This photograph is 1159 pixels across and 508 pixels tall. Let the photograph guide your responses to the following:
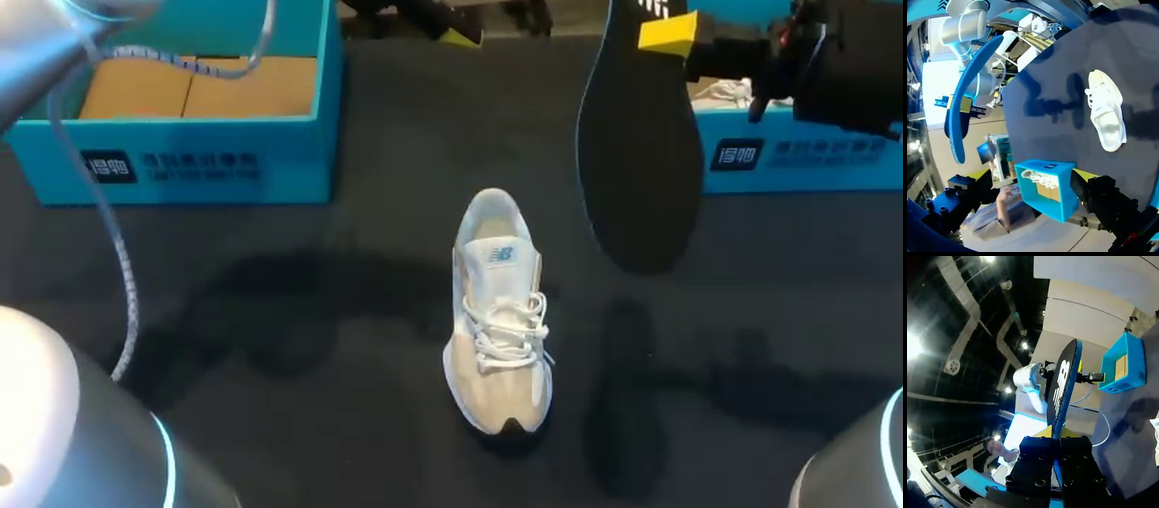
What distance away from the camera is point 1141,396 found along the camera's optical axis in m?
0.356

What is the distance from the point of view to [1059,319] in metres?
2.043

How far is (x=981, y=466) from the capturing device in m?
4.486

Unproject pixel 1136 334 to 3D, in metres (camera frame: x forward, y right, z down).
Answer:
(1.217, 1.824, -0.943)

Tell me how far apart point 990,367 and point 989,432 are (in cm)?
333.4

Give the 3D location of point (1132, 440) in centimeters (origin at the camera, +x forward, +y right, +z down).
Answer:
(31.5, 47.1, 29.5)

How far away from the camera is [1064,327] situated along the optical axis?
2128 mm

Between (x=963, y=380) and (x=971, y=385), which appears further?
(x=971, y=385)

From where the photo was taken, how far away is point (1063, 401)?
86 millimetres

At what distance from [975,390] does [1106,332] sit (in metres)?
4.834

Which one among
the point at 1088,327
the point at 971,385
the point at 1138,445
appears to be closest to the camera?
the point at 1138,445

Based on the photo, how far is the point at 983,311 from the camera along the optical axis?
131.90 inches

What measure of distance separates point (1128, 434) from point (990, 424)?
19.088 ft

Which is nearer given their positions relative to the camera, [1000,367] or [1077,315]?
[1077,315]

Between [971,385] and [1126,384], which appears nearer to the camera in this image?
[1126,384]

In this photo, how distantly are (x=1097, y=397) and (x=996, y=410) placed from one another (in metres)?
4.869

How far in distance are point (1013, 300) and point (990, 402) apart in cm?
470.0

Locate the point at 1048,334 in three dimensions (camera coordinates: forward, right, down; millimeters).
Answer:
(2341, 315, -1083)

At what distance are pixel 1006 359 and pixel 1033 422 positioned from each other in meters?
3.999

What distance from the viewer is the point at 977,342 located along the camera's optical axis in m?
3.713

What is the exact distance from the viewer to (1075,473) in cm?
4.8

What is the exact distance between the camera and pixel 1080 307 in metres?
1.682

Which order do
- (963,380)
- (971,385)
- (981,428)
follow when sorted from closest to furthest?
1. (963,380)
2. (971,385)
3. (981,428)
